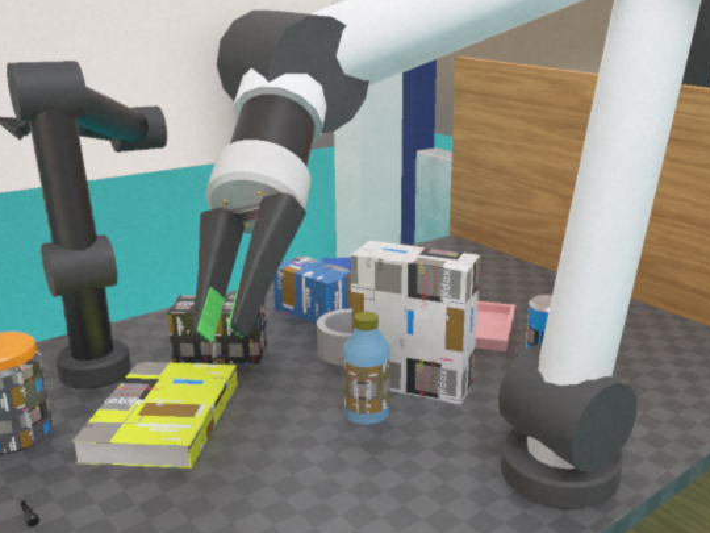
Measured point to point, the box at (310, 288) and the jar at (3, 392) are 480 mm apart.
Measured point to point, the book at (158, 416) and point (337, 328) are 330 mm apart.
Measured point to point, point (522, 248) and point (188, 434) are 856 mm apart.
